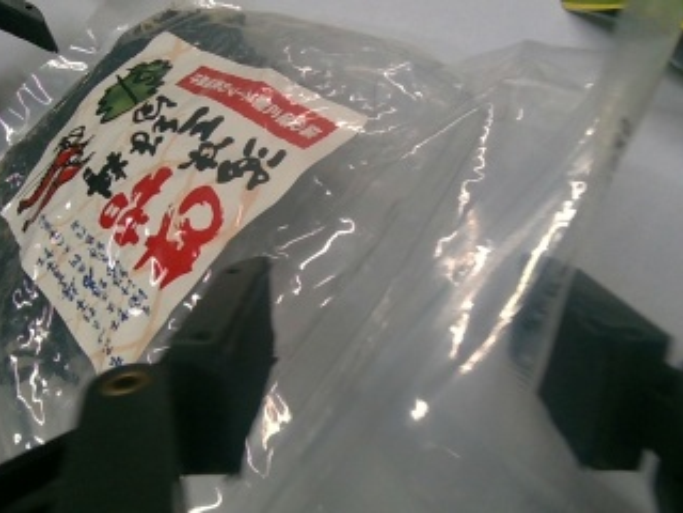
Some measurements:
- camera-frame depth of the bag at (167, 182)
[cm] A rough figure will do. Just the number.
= 14
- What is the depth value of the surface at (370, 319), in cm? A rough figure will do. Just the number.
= 9
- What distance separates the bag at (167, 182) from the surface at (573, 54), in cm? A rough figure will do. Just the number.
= 13
